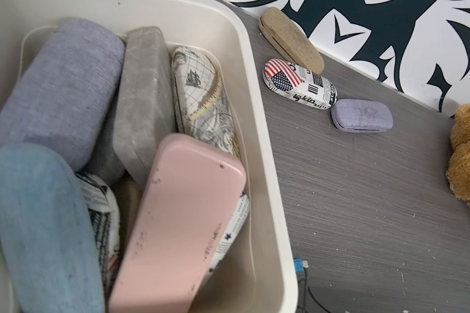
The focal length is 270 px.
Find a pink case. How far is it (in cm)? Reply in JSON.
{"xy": [178, 230], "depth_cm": 18.5}
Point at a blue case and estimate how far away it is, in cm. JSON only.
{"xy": [42, 239], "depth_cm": 14.7}
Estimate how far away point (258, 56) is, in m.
0.53
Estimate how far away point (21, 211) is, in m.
0.14
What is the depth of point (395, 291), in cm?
48.8
